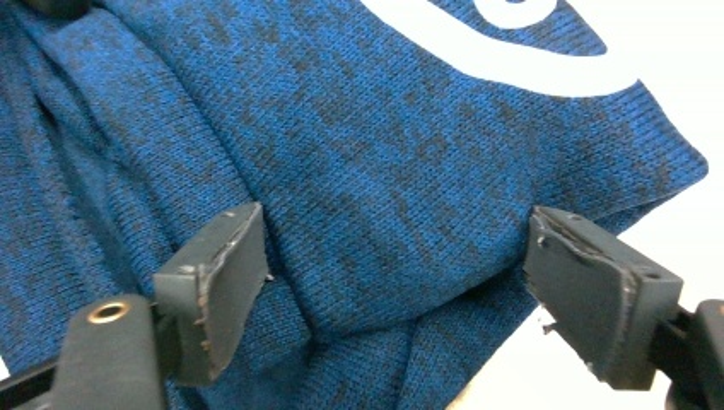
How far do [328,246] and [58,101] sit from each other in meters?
0.09

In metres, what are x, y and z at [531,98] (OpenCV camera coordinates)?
(0.049, -0.031, 0.105)

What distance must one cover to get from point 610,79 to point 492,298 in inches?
2.52

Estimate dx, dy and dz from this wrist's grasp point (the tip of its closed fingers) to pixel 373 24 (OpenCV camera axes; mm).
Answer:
(-5, -64, 0)

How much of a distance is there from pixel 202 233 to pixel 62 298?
0.04 meters

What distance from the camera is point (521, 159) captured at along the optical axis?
0.300ft

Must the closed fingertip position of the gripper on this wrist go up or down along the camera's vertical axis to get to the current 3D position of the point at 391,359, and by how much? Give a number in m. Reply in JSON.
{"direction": "down", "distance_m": 0.028}

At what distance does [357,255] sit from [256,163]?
0.03m

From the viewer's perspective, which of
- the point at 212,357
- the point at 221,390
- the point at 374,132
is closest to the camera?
the point at 212,357

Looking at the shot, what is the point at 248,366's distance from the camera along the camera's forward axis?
85 mm

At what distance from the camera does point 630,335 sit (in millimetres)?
63

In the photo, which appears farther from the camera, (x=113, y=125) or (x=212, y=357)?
(x=113, y=125)

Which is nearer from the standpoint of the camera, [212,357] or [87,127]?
[212,357]

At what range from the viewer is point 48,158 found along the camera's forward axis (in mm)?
97

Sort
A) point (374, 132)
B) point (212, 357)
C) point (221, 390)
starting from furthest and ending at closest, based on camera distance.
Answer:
point (374, 132) > point (221, 390) > point (212, 357)

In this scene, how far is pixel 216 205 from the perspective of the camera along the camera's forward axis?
0.290 ft

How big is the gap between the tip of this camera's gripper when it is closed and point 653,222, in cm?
9.0

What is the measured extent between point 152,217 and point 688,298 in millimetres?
157

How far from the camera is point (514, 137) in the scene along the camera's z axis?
10.3 centimetres

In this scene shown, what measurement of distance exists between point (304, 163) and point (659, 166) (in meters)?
0.09

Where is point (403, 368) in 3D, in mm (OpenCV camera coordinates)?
(10, 38, 87)

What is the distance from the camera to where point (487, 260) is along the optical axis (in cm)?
8.9

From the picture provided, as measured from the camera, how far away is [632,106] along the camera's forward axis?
9.0 cm

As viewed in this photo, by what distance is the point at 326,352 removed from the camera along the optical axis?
89mm

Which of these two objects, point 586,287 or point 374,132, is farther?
point 374,132

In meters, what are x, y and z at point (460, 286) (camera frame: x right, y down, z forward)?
(0.024, 0.019, 0.090)

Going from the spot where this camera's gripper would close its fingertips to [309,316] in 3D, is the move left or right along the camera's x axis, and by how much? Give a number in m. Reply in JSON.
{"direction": "left", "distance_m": 0.021}
